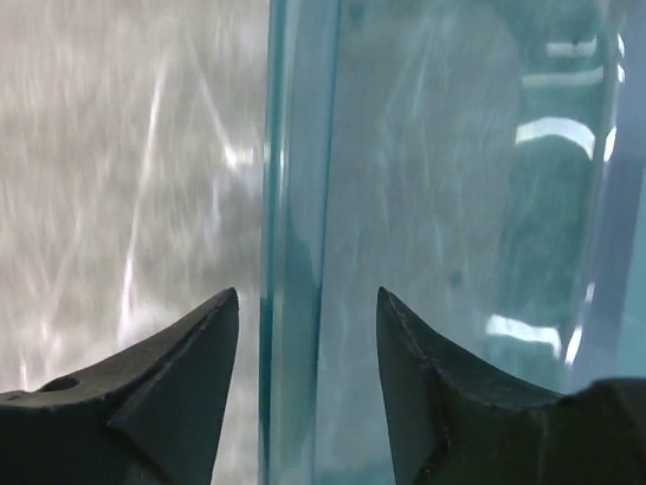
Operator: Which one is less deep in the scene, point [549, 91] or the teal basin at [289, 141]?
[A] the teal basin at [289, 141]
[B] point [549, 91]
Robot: [A] the teal basin at [289, 141]
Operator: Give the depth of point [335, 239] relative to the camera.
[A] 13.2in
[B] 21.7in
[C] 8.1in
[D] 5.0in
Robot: [C] 8.1in
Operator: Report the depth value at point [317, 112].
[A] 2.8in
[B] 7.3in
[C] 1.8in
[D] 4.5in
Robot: [B] 7.3in
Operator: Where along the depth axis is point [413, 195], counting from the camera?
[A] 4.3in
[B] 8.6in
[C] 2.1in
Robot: [B] 8.6in
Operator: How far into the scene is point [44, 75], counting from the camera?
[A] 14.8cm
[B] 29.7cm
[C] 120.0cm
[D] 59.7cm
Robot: [A] 14.8cm
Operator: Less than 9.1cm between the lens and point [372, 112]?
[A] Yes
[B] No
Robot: [B] No
